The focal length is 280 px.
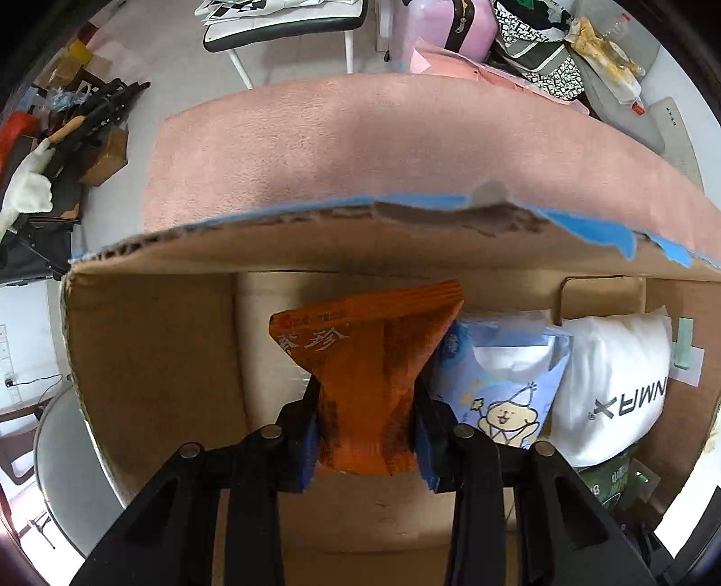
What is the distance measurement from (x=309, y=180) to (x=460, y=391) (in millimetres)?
135

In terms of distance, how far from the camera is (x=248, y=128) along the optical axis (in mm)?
137

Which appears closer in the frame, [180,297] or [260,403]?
[180,297]

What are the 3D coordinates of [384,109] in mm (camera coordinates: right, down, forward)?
(14, -118, 135)

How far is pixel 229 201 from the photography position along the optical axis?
14.3cm

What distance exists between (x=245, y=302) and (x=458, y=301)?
111mm

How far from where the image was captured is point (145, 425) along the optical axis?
0.244 feet

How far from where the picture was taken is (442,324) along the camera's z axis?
0.318ft

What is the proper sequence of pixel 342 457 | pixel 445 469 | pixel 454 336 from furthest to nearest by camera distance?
1. pixel 454 336
2. pixel 342 457
3. pixel 445 469

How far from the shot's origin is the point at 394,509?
0.537 feet

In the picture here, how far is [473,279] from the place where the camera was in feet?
0.464

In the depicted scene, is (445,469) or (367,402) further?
(367,402)

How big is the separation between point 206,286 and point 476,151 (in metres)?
0.169

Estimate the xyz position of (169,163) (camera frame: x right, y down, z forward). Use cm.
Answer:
(-13.5, -10.0, 14.0)

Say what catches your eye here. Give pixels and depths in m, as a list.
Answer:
- blue pack [505,379]: 0.118 m
- orange packet [367,361]: 0.094 m

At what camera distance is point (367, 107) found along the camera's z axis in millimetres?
135

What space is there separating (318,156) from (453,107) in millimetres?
91

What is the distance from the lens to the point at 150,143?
0.138 m
